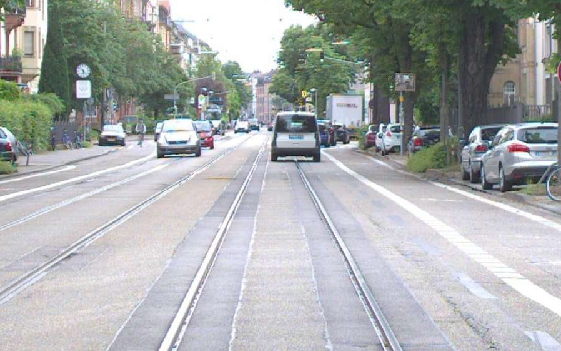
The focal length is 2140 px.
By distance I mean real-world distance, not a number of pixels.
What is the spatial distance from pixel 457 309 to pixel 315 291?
1943 mm

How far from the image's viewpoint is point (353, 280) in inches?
769

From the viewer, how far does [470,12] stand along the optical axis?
59949mm

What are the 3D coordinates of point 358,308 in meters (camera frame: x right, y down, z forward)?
(0.61, 1.03, 16.78)

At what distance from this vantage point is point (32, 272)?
20514 mm

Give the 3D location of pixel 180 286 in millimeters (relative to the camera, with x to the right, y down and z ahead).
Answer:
(-885, 967, 18929)

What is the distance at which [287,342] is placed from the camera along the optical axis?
568 inches

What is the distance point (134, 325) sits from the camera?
15305mm

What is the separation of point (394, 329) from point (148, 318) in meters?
1.87

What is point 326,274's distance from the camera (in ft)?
66.5

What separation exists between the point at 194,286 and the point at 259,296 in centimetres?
140

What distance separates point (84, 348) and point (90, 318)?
70.2 inches

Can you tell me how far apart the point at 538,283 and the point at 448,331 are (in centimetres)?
498

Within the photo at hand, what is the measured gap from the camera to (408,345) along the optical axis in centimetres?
1417

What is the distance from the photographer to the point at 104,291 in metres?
18.2

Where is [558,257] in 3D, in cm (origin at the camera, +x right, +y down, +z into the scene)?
(307, 90, 2358)

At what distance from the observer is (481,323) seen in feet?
51.5
